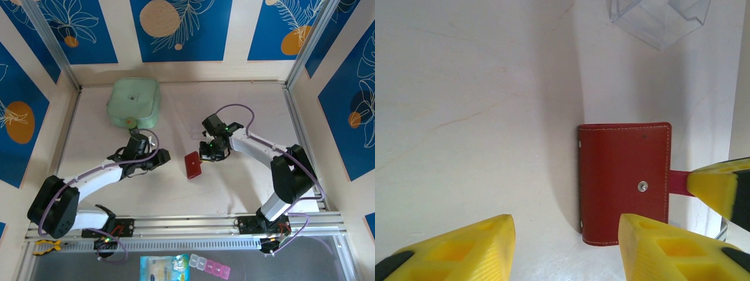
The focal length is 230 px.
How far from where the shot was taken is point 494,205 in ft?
0.487

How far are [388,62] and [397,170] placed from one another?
0.051m

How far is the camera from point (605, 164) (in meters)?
0.185

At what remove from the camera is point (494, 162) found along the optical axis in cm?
14.6

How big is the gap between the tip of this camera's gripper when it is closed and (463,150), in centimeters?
7.6

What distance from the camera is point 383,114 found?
0.348 feet

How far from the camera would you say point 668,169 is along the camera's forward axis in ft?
0.640

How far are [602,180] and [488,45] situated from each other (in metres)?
0.127

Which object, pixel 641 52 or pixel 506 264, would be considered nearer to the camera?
pixel 506 264

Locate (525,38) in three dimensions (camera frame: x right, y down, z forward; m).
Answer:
(-0.025, -0.067, 0.153)

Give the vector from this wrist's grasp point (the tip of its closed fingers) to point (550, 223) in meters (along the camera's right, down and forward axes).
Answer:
(-0.012, 0.031, 0.089)

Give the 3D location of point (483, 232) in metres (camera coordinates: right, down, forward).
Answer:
(-0.026, 0.030, 0.075)

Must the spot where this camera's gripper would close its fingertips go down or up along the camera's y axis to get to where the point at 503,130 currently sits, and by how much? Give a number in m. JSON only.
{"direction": "up", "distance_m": 0.041}

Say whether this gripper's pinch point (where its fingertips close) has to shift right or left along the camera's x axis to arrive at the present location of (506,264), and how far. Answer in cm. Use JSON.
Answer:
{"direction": "left", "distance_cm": 2.2}

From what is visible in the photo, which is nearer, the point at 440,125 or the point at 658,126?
the point at 440,125

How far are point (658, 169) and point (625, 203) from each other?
0.040m

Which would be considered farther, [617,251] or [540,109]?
[617,251]

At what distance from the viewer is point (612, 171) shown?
18.6cm

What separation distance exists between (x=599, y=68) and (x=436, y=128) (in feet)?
0.465

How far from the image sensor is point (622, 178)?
189 millimetres

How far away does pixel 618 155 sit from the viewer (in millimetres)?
185

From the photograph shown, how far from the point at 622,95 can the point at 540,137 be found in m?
0.108

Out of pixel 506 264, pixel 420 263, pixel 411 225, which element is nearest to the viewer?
pixel 420 263

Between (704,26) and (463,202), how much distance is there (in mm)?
435

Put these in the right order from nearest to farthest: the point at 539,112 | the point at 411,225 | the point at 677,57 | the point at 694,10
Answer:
the point at 411,225 → the point at 539,112 → the point at 677,57 → the point at 694,10

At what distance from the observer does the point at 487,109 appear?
14.0 centimetres

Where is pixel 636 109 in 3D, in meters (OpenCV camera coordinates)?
(0.080, -0.034, 0.252)
